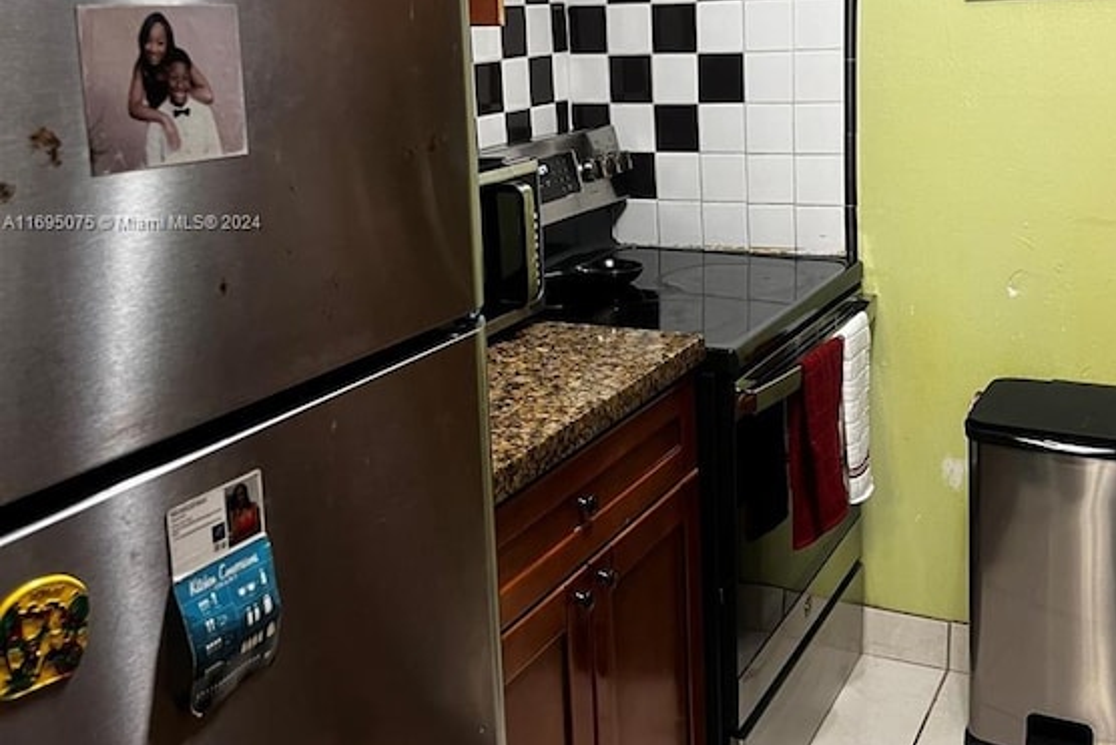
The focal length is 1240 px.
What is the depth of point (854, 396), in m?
2.547
